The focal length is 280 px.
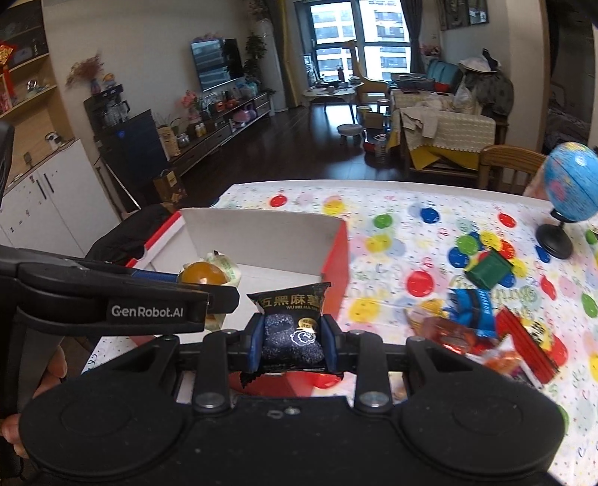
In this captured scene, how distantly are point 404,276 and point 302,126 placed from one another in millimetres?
3568

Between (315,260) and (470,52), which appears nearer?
(315,260)

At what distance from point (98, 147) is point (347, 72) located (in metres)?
3.895

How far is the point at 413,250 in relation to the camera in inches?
16.76

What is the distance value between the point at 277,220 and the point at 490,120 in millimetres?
1905

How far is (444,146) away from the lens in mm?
1642

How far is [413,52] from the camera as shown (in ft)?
10.878

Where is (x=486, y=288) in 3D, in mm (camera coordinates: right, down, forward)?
(278, 49, 330)

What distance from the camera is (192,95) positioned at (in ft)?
8.929

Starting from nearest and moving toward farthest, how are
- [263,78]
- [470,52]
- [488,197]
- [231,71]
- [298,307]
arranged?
1. [298,307]
2. [488,197]
3. [470,52]
4. [231,71]
5. [263,78]

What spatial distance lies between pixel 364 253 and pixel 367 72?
4762 mm

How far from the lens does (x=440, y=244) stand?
1.392 ft

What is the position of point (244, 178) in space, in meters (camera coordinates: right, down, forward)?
(-0.454, -0.696, 2.483)

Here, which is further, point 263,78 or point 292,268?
point 263,78

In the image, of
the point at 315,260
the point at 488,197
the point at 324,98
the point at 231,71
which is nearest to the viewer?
the point at 315,260

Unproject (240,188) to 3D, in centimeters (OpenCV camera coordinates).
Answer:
(-13.4, -16.6, 68.4)

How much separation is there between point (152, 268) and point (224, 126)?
3136 mm

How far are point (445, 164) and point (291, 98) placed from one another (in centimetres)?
340.9

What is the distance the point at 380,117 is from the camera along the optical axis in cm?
262.8

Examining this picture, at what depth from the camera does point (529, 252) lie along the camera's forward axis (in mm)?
363

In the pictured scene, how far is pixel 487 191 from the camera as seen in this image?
51.7 centimetres

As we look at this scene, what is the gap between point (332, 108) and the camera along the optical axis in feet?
12.707
